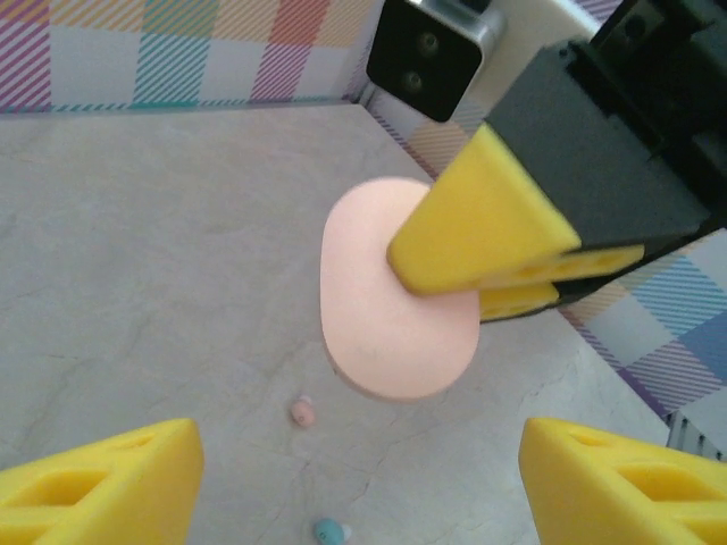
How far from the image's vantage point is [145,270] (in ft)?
1.286

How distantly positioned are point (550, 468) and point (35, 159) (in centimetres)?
49.1

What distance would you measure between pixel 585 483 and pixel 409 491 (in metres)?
0.349

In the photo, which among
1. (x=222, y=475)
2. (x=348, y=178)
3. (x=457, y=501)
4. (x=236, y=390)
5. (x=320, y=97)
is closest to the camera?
(x=222, y=475)

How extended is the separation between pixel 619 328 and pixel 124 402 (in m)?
0.677

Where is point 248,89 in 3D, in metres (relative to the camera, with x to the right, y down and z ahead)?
(-0.158, -0.268, 0.643)

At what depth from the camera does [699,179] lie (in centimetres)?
11.2

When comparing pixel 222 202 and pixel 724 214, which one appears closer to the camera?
pixel 724 214

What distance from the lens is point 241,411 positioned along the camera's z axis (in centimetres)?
35.4

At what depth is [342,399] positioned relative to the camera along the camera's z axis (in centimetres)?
40.5

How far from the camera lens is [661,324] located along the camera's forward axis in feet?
2.108

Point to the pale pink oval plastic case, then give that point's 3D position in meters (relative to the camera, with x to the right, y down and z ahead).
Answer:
(381, 329), at (0.006, 0.013, 0.105)

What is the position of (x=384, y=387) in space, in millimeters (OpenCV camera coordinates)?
(6, 26, 101)

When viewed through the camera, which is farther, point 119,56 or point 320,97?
point 320,97

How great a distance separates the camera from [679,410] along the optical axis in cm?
65.9

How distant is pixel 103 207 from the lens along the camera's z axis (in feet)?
1.353

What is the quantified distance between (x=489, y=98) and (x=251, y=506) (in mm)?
302

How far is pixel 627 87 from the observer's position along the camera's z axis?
0.119 metres
